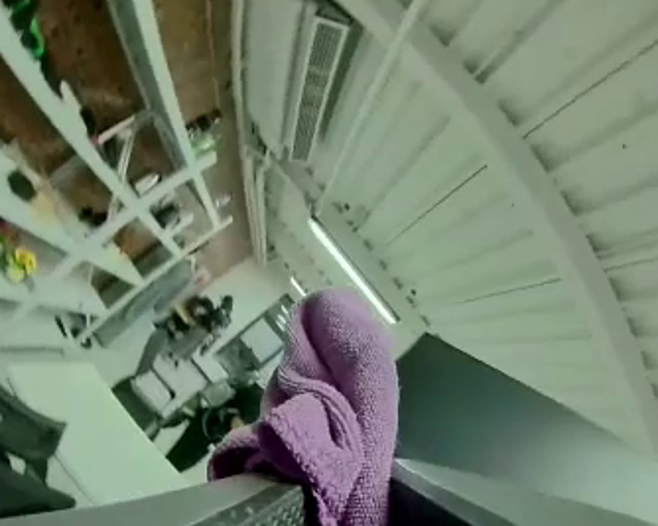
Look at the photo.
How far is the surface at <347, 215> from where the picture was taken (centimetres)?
291.7 cm, roughly.
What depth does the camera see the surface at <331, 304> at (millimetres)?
123 mm or so.
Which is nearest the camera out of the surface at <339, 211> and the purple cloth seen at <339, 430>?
The purple cloth seen at <339, 430> sits closer.
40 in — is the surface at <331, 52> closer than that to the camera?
No.
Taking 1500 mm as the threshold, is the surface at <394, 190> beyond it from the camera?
Yes.
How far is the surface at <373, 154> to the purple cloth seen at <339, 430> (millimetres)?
approx 2175 mm
